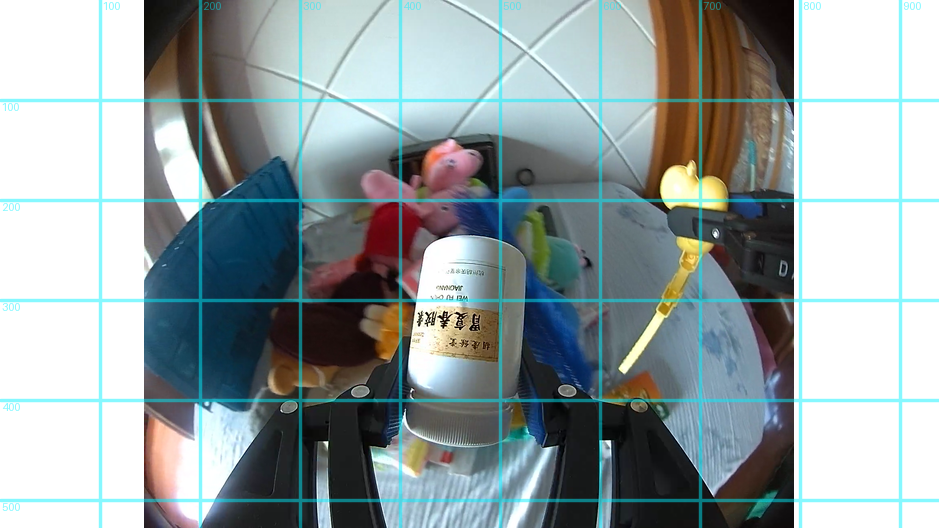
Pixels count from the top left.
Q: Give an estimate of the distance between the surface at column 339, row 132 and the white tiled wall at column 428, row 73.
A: 32.8 centimeters
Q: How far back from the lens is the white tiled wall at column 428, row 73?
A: 52.3 centimeters
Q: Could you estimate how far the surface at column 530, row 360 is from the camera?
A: 9.6 centimeters
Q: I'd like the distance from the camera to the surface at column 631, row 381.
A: 27.1 centimeters
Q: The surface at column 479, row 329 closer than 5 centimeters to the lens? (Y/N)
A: N
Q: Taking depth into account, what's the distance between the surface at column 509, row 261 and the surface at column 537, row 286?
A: 19.8 centimeters
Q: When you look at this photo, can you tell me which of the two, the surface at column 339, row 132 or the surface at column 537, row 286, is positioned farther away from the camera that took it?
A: The surface at column 339, row 132
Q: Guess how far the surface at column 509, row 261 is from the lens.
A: 9.8 centimeters
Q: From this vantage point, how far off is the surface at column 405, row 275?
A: 28.3 centimeters
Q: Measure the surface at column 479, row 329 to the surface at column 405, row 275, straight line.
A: 21.0 centimeters
